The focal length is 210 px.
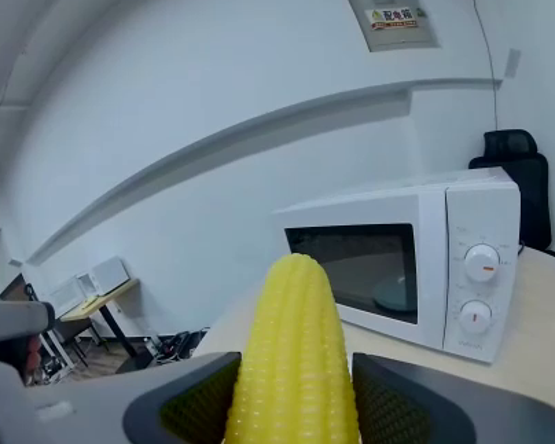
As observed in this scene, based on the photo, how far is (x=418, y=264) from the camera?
23.2 centimetres

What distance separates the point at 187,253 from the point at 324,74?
1.493 m

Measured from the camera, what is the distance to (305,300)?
0.302ft

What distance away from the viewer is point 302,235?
409mm

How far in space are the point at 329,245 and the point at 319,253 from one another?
0.036m

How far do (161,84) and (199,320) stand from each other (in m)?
1.841

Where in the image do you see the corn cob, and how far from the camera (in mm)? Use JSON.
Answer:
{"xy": [291, 419], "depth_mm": 49}

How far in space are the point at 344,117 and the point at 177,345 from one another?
2088 millimetres

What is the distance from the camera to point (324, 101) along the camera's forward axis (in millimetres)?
1092

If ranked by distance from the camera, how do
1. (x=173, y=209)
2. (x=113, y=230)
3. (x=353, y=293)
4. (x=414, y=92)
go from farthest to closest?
1. (x=113, y=230)
2. (x=173, y=209)
3. (x=414, y=92)
4. (x=353, y=293)

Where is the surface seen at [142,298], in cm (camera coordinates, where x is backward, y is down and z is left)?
(-177.3, 70.5, 134.5)

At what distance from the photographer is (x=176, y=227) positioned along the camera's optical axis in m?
1.526

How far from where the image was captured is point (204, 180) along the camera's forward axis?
1.410m

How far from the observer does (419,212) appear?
21.6 cm

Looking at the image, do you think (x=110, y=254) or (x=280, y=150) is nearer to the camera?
(x=280, y=150)

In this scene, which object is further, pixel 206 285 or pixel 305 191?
pixel 206 285

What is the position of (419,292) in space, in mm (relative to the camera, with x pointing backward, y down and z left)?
(-237, 93, -197)

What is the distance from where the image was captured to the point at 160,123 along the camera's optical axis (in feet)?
4.062
